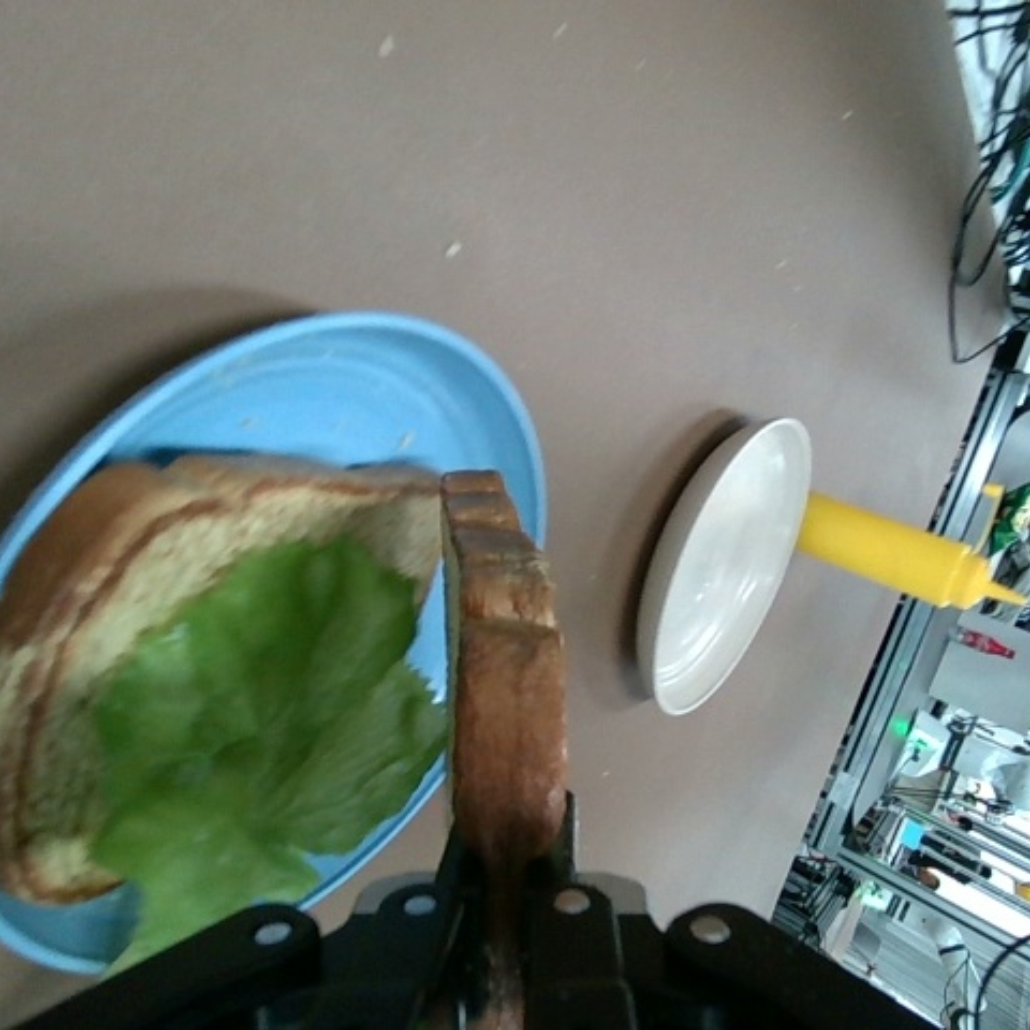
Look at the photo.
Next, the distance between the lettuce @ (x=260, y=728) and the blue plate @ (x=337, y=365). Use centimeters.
10.0 cm
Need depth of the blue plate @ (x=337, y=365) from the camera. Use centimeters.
23.3 cm
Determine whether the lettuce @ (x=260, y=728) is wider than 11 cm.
No
